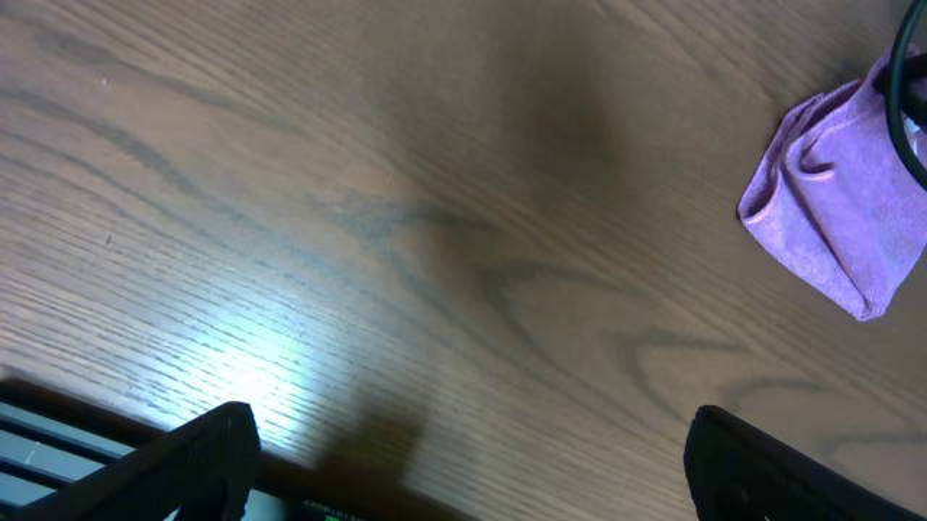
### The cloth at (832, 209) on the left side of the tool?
nope

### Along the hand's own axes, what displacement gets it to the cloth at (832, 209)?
28.2 cm to the right; 5.0 cm down; 27.0 cm forward

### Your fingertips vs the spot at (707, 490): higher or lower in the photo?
higher

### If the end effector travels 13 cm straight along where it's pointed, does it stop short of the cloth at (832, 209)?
yep

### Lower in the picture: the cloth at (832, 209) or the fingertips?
the fingertips

